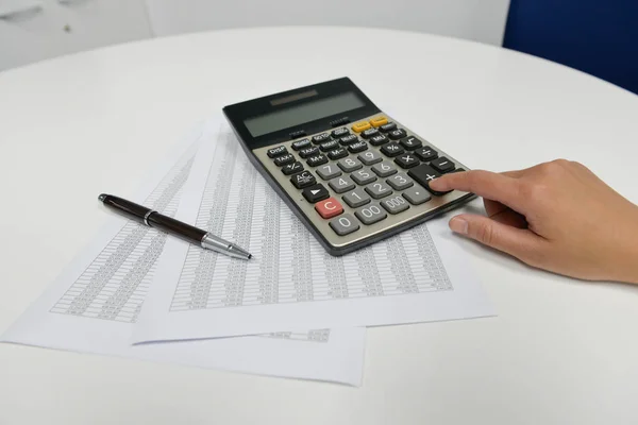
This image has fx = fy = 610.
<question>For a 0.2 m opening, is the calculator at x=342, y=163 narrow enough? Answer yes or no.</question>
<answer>Yes</answer>
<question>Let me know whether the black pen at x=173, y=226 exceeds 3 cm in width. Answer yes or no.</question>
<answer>No</answer>
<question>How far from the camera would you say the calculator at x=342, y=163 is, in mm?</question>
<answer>561</answer>
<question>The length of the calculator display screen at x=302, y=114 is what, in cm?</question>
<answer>12.1</answer>
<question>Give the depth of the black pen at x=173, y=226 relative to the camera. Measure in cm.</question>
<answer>52.2</answer>
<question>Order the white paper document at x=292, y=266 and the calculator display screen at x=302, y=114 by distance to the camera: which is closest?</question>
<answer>white paper document</answer>
